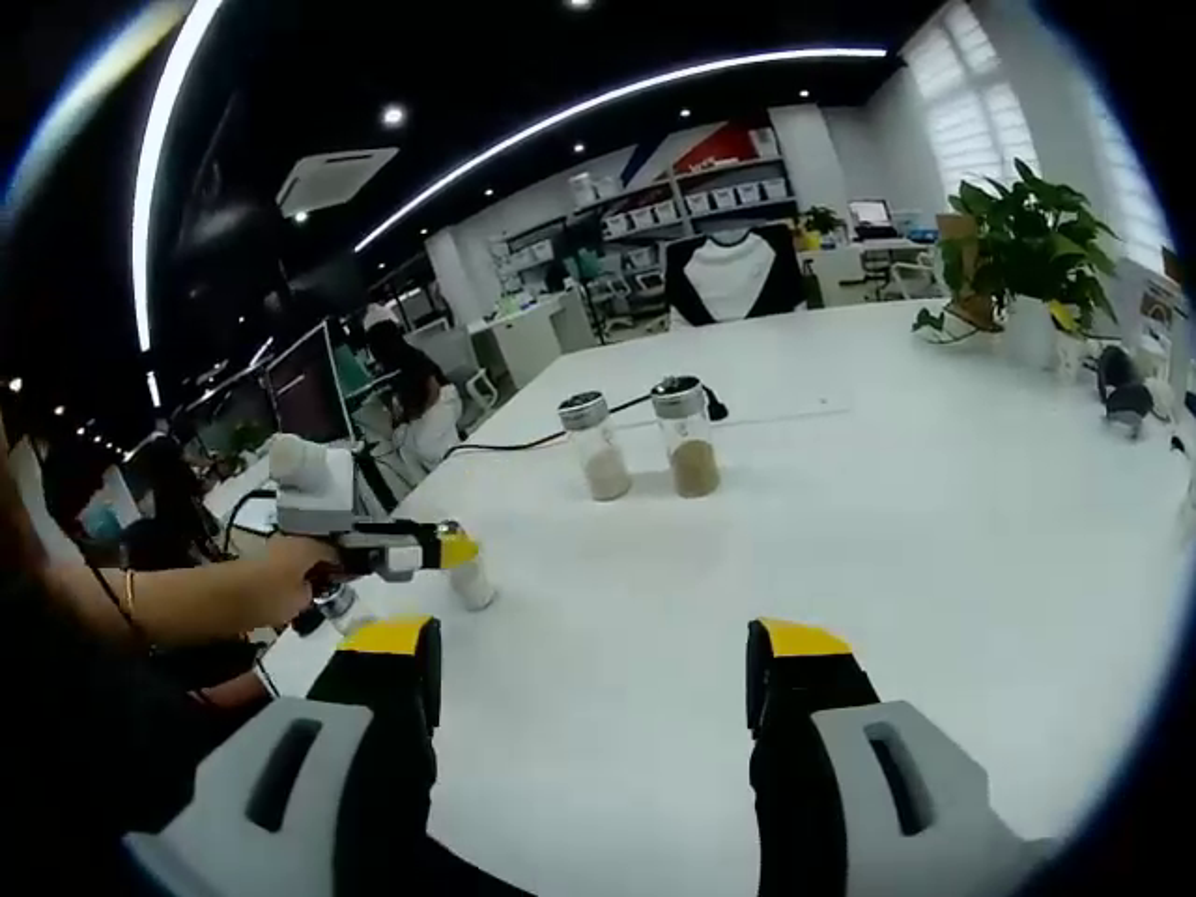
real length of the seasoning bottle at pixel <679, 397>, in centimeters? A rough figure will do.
Looks like 13 centimeters.
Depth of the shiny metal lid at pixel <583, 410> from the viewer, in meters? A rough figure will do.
About 0.42 meters.
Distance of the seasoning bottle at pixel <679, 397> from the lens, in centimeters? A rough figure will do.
About 38 centimeters.
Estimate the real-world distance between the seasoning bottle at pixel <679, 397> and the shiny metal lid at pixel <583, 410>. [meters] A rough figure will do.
0.11 meters or so.
